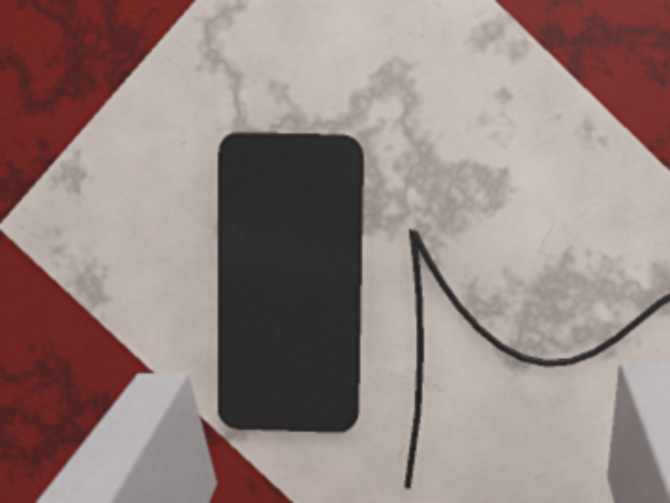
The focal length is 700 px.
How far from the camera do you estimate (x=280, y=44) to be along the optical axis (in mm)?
401

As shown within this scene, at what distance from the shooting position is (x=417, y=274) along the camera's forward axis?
37.7cm

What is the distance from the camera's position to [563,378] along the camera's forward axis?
0.364 metres

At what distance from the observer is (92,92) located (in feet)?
1.383

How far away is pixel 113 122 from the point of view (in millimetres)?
416

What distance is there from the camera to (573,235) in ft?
1.203

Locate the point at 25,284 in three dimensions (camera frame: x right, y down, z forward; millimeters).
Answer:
(-168, 21, 424)

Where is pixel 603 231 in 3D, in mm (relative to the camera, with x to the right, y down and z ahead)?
(144, -11, 364)

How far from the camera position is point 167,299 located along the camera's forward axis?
0.406m

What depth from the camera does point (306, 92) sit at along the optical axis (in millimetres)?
397

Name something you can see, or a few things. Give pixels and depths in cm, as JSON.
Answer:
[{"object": "phone", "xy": [289, 280], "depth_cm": 38.6}]
